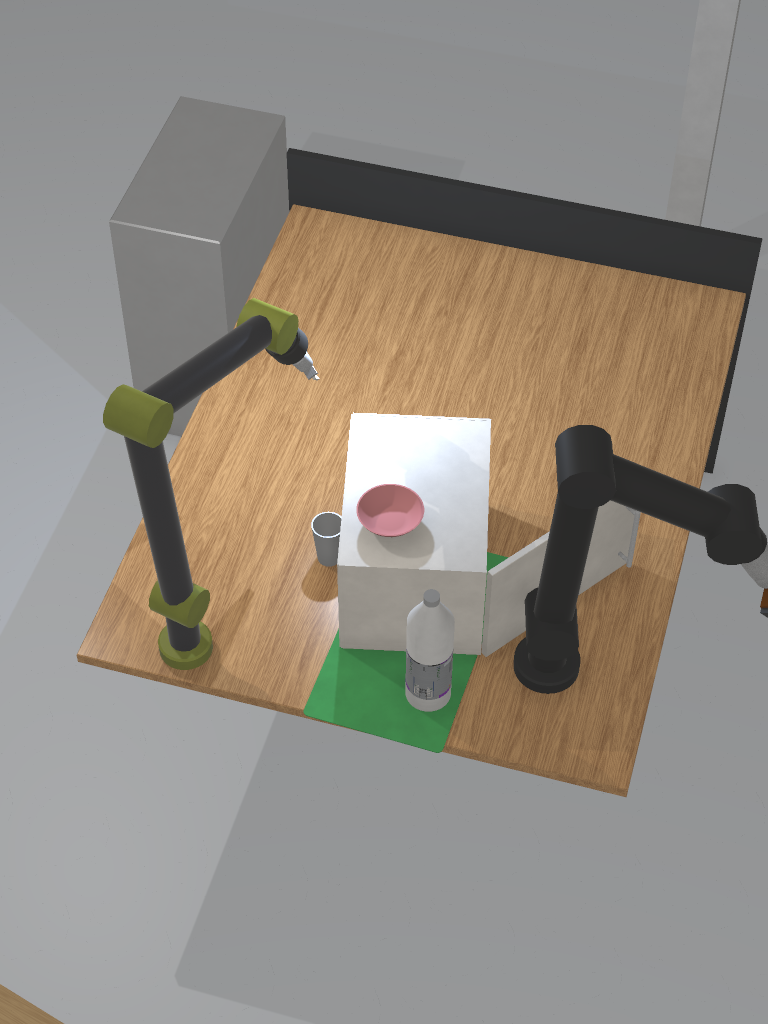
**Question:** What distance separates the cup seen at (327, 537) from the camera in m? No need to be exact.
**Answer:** 3.7

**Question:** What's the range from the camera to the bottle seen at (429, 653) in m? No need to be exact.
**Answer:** 3.4

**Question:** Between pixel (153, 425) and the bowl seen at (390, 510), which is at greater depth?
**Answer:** bowl seen at (390, 510)

